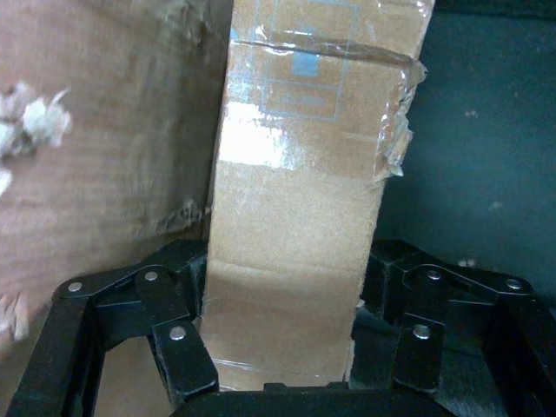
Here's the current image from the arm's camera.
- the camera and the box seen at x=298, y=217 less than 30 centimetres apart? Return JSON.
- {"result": true}
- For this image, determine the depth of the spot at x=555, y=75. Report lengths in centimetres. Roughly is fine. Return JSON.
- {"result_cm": 21}
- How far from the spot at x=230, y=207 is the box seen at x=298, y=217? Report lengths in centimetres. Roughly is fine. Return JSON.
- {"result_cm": 2}
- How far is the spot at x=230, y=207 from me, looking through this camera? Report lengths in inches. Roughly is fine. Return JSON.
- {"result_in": 5}
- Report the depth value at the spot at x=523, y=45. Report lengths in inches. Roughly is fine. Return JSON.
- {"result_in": 8}
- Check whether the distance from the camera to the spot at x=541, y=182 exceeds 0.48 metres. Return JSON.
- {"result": false}
